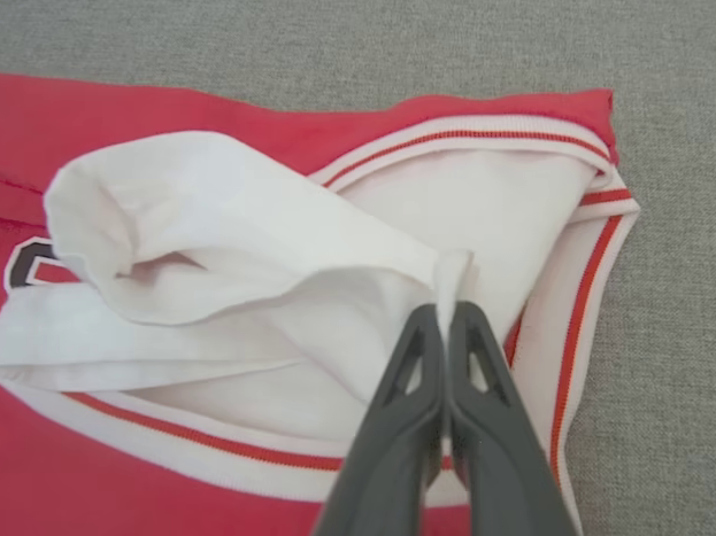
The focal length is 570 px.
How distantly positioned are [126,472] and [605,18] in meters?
0.238

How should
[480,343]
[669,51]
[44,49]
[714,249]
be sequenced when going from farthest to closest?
[44,49], [669,51], [714,249], [480,343]

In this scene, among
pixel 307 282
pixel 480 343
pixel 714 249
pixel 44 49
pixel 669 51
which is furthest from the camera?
pixel 44 49

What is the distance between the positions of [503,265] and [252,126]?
11.3 cm

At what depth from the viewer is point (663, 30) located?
21.6 centimetres

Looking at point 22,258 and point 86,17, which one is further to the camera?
point 86,17

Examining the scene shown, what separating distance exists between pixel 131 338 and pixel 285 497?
61 mm

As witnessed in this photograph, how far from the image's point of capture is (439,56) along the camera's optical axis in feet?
0.749

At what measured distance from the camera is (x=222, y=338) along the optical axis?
0.529 feet

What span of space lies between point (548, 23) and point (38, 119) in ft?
0.643

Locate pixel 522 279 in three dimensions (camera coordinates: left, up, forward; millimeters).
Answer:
(-43, -3, 143)

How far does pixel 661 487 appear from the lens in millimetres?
143

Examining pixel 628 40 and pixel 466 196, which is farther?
pixel 628 40

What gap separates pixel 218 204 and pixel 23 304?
0.248 feet

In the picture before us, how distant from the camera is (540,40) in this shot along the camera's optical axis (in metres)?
0.223

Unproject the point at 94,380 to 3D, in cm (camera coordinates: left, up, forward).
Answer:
(7.4, -3.3, 17.5)

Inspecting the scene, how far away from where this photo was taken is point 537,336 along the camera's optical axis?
16.1 cm

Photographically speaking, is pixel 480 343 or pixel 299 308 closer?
pixel 480 343

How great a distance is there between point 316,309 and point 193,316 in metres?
0.032

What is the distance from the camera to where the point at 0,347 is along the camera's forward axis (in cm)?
18.4

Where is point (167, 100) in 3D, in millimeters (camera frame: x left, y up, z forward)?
(67, 60, 224)

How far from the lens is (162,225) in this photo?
159mm

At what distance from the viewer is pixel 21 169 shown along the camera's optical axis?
0.708 feet
